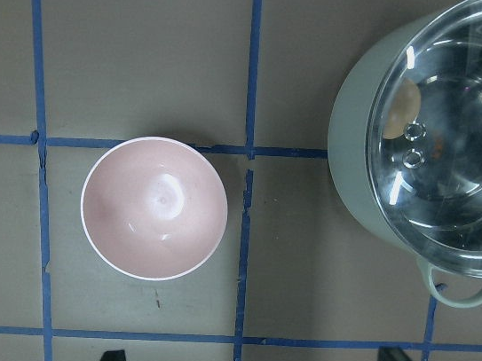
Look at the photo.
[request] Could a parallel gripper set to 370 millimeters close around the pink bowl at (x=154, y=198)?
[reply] Yes
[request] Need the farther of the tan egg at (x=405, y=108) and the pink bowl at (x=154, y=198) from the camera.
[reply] The pink bowl
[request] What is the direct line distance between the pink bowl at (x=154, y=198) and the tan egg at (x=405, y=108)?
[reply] 279 millimeters
